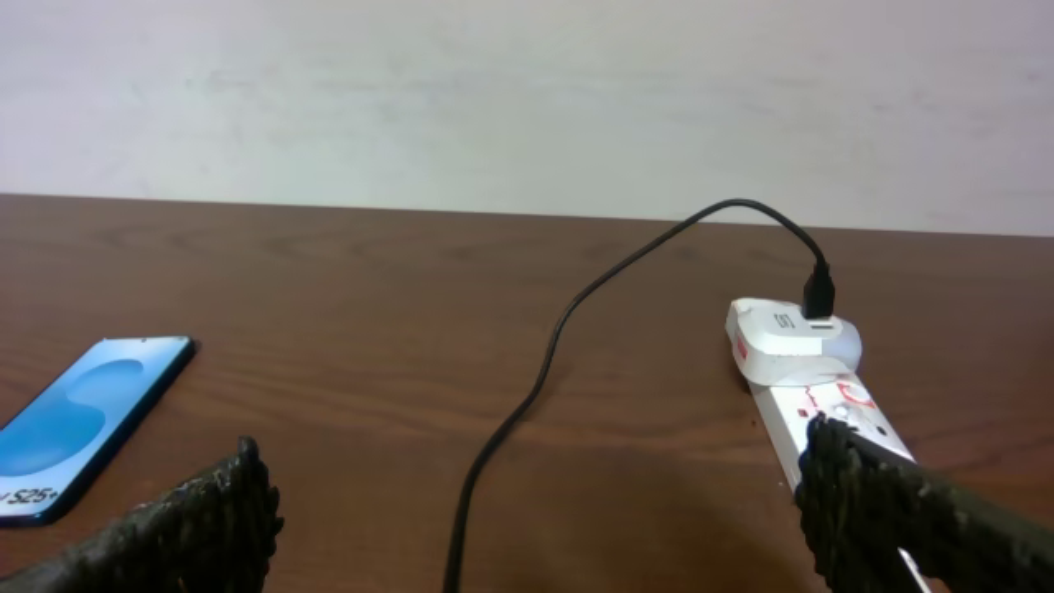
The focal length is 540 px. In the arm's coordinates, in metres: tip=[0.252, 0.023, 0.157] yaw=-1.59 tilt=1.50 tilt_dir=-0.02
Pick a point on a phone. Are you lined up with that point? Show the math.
Phone: pixel (63, 437)
Where the gripper would land if lowered straight down: below the picture
Error right in the picture ~ -0.273 m
Error up in the picture ~ 0.167 m
Picture right, in the arm's axes = (cos(yaw), sin(yaw)) = (cos(-1.59), sin(-1.59)) = (-0.019, -1.000)
Picture up, in the arm's axes = (-sin(yaw), cos(yaw)) = (1.000, -0.019)
Move = error right * picture right + error up * picture up = -0.273 * (-0.019, -1.000) + 0.167 * (1.000, -0.019) = (0.172, 0.270) m
Target = tip + move = (0.252, 0.023) + (0.172, 0.270) = (0.424, 0.293) m
Length of the move = sqrt(0.172**2 + 0.270**2) = 0.320 m
Lined up (within 0.02 m)? 0.320 >= 0.02, so no
